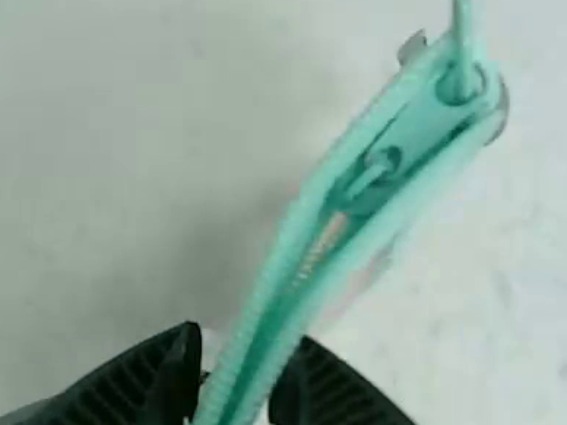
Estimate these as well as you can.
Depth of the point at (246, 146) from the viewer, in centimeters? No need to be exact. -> ~33 cm
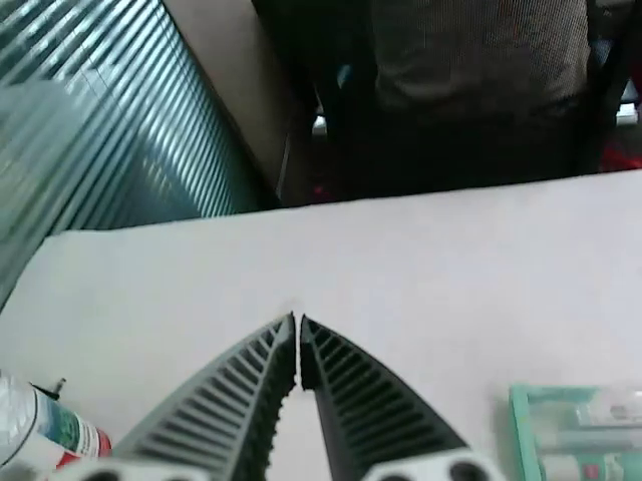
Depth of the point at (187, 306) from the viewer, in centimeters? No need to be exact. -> ~49 cm
